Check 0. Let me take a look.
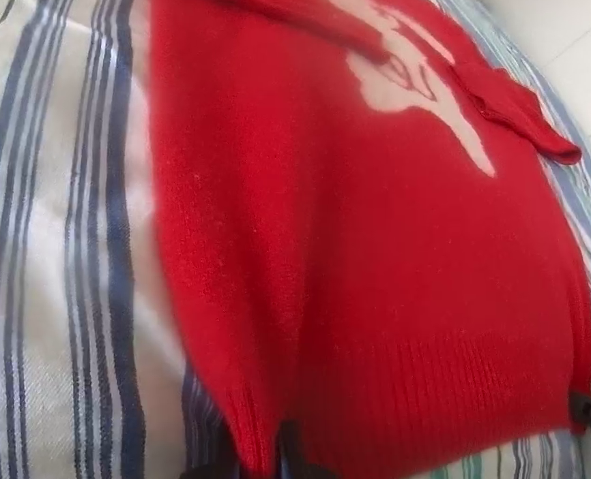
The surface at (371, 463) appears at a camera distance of 4.6 inches.
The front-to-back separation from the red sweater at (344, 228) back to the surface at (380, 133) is 1.8 inches.
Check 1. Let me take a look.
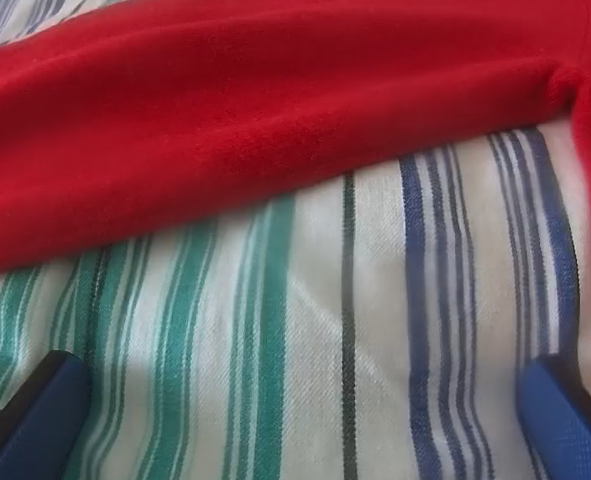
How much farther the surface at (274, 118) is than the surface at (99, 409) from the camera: 1.6 inches.
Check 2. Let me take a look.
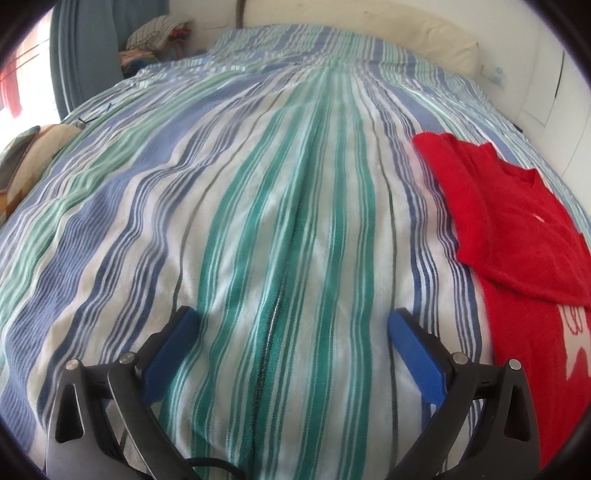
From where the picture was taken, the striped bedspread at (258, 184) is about 5.3 inches away.
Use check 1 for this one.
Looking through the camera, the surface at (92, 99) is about 5.5 inches away.
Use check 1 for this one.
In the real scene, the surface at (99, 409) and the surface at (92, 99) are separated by 3.5 inches, point to point.
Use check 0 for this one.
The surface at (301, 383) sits 4.6 inches from the camera.
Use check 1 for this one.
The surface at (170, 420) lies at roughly 3.6 inches from the camera.
